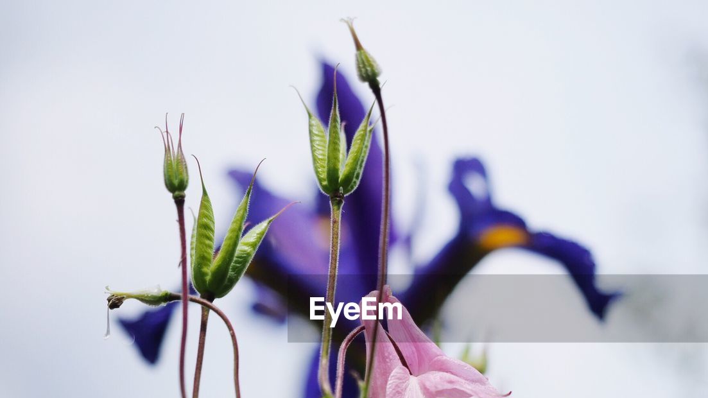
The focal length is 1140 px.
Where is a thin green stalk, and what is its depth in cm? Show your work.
Pixel: (330, 295)
Edge pixels: (323, 392), (339, 198)
Size in pixels = √((339 - 323)² + (392 - 198)²) = 195 px
True size ≈ 3.8 cm
Depth = focal length × true size / size in pixels = 1140 × 3.8 / 195 = 22.2 cm
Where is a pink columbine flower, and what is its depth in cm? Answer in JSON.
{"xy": [411, 384], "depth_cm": 23.4}
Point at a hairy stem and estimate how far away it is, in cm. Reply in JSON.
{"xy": [382, 241], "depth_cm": 21.0}
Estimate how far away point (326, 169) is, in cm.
22.3
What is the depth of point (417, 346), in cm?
24.8
